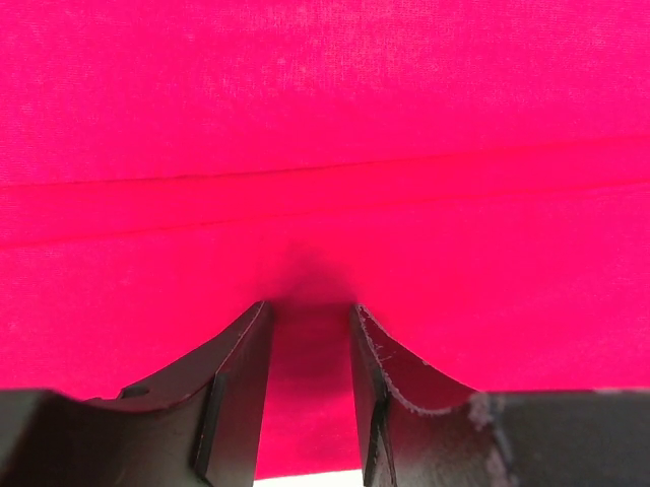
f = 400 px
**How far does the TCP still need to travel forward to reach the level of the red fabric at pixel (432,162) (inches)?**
about 1.3 inches

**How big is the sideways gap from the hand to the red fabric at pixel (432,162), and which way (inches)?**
1.7 inches right

